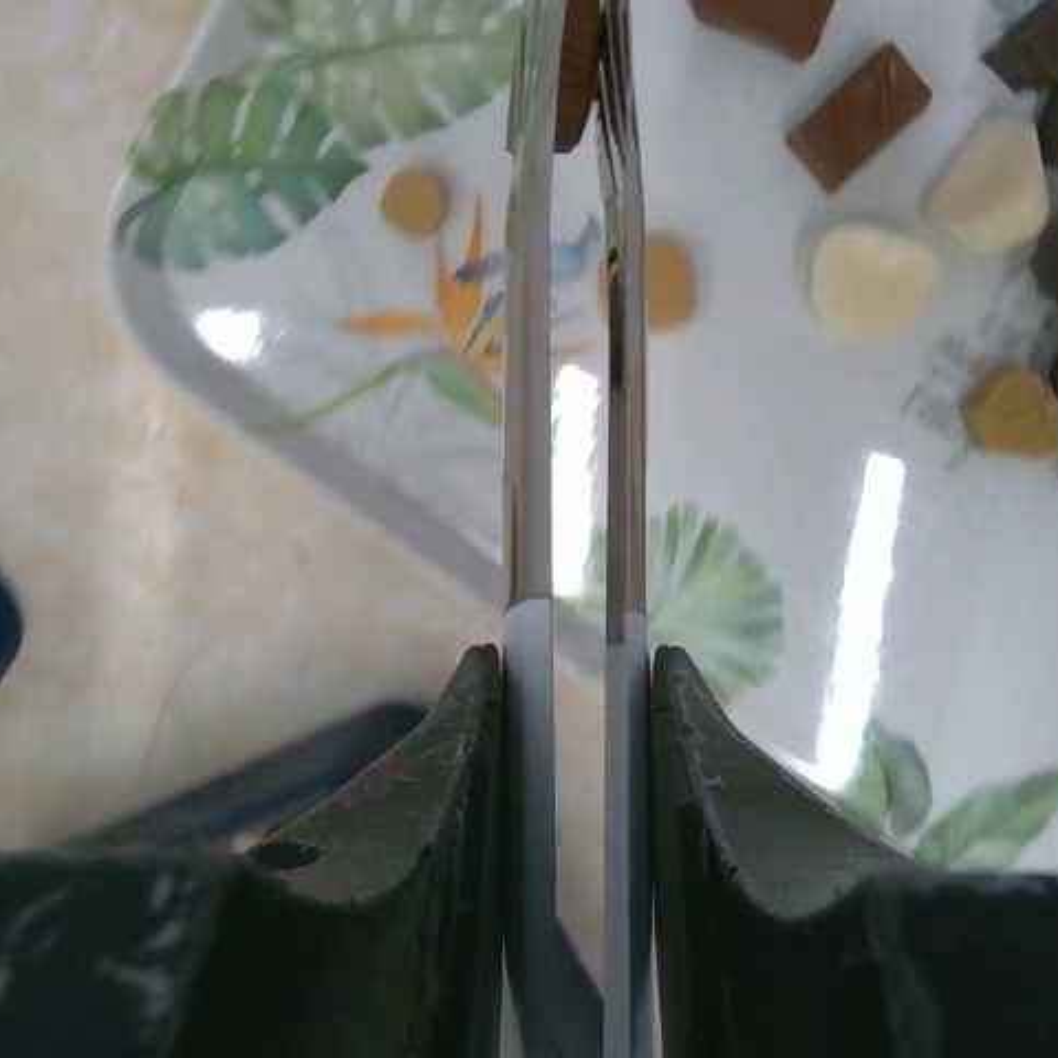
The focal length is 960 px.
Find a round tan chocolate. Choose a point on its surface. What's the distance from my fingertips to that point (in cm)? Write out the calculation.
Where the fingertips would meet: at (590, 667), depth ≈ 14.9 cm
Round tan chocolate: at (417, 203), depth ≈ 27.5 cm
Forward = object depth - fingertip depth = 27.5 - 14.9 = 12.6 cm
Right of the fingertips ≈ -5.3 cm
Down from the fingertips ≈ -11.6 cm
Distance = √(forward² + right² + down²) = √(12.6² + (-5.3)² + (-11.6)²) = 17.9 cm
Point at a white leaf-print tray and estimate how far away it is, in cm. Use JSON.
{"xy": [909, 596], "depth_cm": 29.6}
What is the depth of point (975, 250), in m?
0.272
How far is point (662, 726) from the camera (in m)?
0.112
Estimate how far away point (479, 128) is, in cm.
27.4
